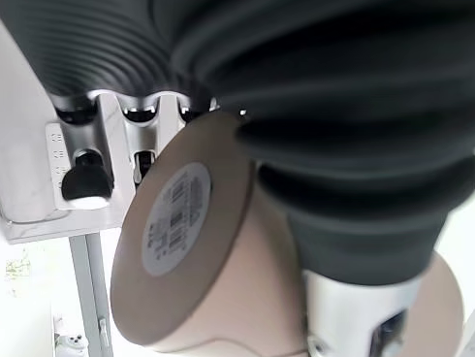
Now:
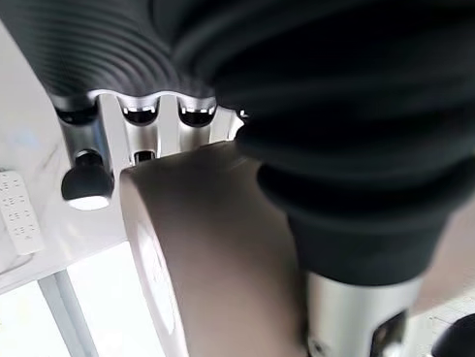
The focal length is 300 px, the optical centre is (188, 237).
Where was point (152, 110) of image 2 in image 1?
on the gripper
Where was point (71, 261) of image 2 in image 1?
[105, 226]
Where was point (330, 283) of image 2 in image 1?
on the gripper
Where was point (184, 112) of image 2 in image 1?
on the gripper
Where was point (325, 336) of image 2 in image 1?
on the gripper
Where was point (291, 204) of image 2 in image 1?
on the gripper
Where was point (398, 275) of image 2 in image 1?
on the gripper
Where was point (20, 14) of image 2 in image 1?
on the gripper
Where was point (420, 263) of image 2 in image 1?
on the gripper
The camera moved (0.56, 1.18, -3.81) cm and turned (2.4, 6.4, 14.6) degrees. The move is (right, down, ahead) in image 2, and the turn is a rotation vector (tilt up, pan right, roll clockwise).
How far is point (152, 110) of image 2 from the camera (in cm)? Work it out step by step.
Same point in image 1: it moves with the camera, so can't triangulate
Depth ≈ 12.5 cm
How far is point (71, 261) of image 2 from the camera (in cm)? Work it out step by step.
Same point in image 1: (105, 226)
Lens distortion: small
Corrected for the turn = (105, 226) rotated by (-2.4, -6.4, -14.6) degrees = (69, 265)
Parallax in y = 265 - 261 = 4 px, too small to triangulate
Depth ≈ 87.3 cm
